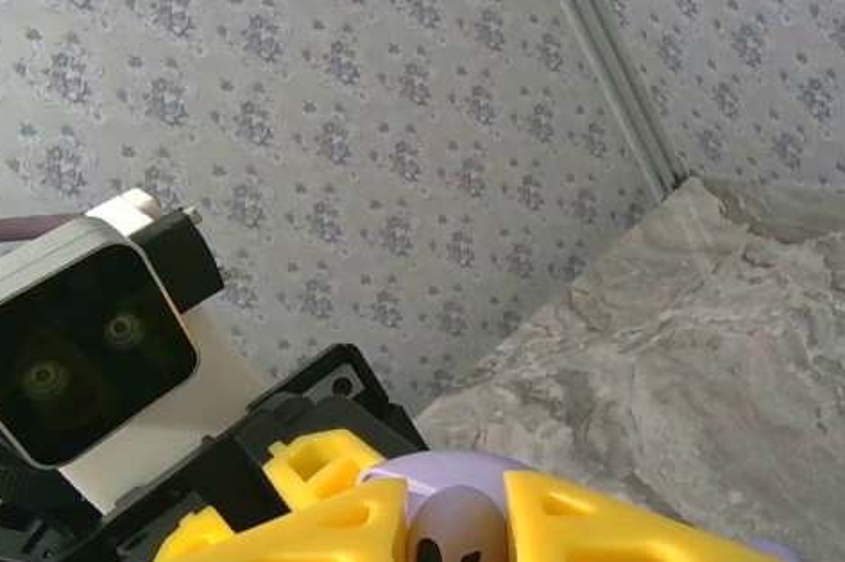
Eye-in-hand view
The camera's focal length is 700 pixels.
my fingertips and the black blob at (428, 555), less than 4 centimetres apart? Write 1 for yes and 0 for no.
1
